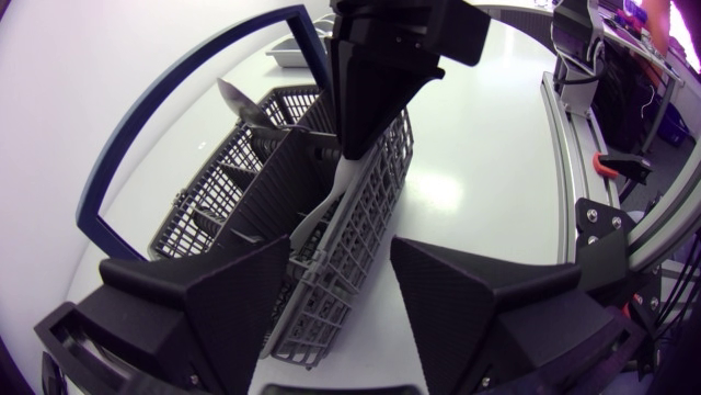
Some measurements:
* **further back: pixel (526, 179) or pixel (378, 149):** pixel (526, 179)
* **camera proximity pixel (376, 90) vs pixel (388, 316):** pixel (376, 90)
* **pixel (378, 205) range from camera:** 7 inches
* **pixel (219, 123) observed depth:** 20 inches
